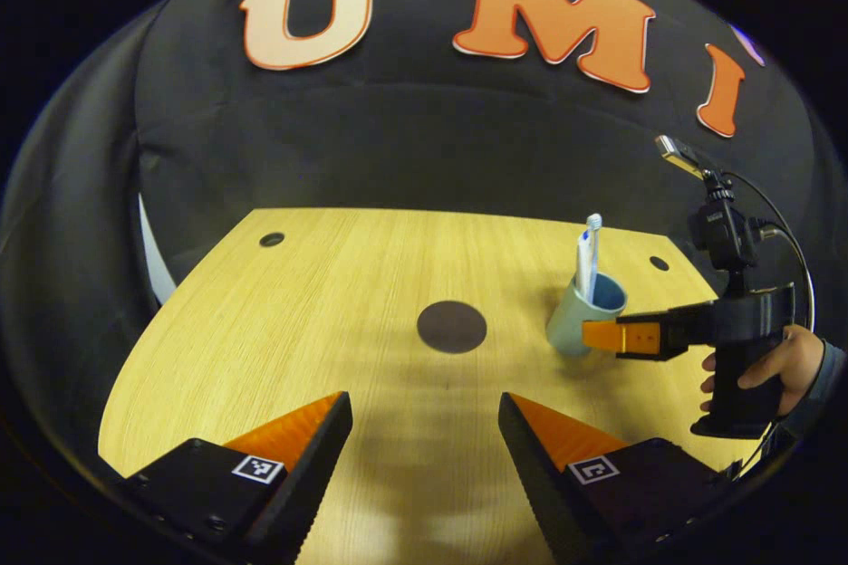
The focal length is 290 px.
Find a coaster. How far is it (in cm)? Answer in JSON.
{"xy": [451, 326], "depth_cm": 33.1}
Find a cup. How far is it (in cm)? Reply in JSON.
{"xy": [585, 312], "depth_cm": 26.0}
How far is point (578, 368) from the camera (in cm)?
28.2
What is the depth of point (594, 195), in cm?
52.1
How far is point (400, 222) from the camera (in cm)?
52.8
